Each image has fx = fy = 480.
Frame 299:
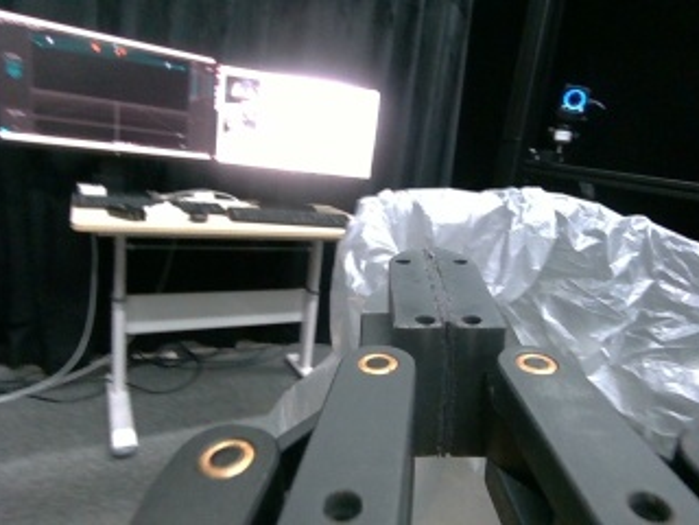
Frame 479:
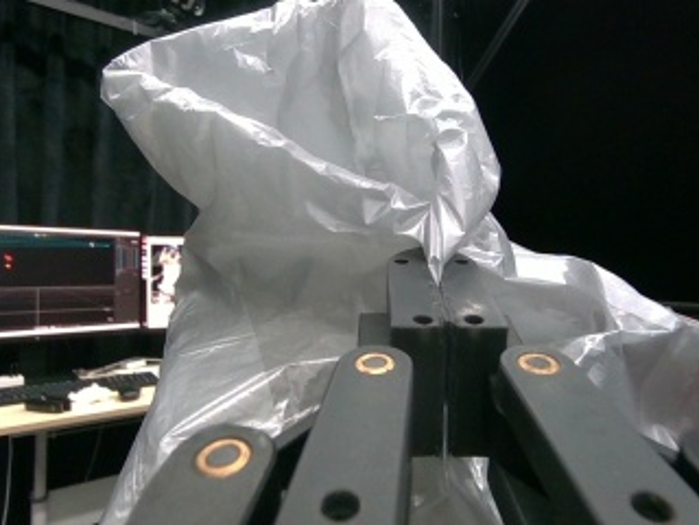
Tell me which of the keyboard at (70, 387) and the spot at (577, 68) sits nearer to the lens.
spot at (577, 68)
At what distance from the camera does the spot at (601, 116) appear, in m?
1.12
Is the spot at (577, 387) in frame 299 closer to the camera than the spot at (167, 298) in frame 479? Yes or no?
yes
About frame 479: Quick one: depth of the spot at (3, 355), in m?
1.65
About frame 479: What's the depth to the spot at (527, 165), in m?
1.31
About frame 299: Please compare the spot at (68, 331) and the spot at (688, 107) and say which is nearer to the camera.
spot at (688, 107)
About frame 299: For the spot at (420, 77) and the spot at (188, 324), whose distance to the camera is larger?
spot at (420, 77)
